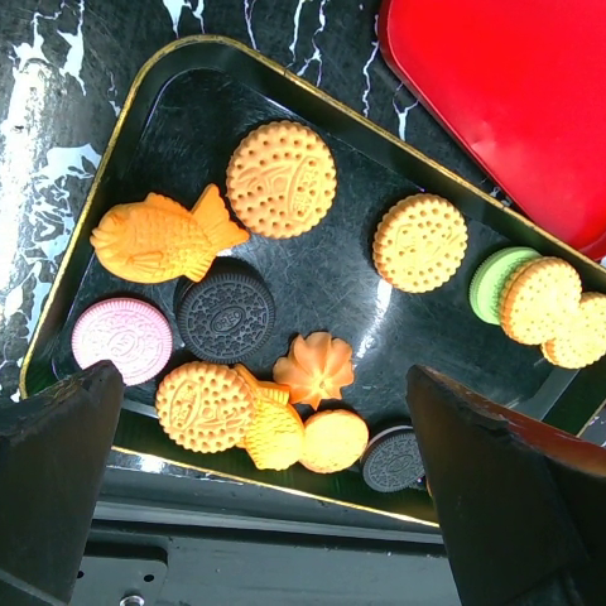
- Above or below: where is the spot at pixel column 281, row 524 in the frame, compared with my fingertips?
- below
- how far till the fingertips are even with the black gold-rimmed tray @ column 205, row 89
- 4.4 inches
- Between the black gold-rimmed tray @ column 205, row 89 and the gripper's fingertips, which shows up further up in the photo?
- the black gold-rimmed tray @ column 205, row 89
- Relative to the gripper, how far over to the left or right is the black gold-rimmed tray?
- 1.0 inches to the left
